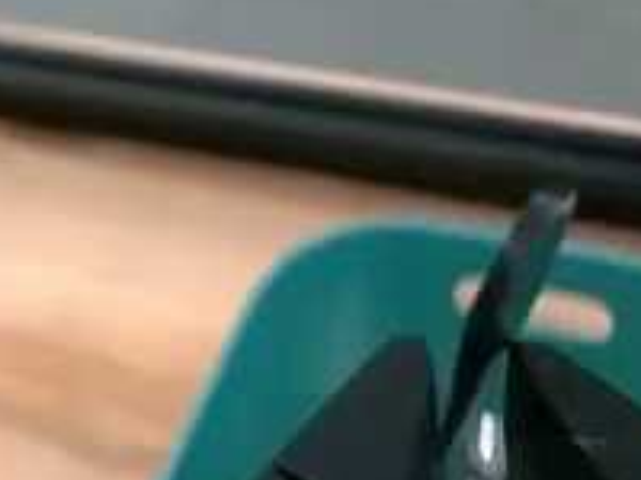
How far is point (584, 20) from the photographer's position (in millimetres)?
1657

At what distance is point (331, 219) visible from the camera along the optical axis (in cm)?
29.9

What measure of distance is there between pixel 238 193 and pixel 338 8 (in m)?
1.496

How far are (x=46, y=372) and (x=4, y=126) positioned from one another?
10.2cm

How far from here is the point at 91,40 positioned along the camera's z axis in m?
0.350

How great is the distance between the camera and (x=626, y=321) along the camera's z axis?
209 millimetres

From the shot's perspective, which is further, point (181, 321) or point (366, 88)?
point (366, 88)

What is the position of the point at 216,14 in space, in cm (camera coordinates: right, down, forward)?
(-17.5, -38.7, 177.8)

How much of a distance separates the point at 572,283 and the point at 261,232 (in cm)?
11.3

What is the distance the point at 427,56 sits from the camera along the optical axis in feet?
5.401

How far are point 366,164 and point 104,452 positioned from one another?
0.108 m

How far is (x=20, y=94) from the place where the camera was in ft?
1.096

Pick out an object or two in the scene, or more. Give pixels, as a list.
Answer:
- upright utensil handle [507, 318]

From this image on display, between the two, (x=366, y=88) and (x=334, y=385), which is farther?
(x=366, y=88)

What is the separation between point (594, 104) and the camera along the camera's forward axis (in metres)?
1.529

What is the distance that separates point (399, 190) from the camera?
303 millimetres

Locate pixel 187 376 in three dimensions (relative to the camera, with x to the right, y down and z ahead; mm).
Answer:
(-34, 35, 271)
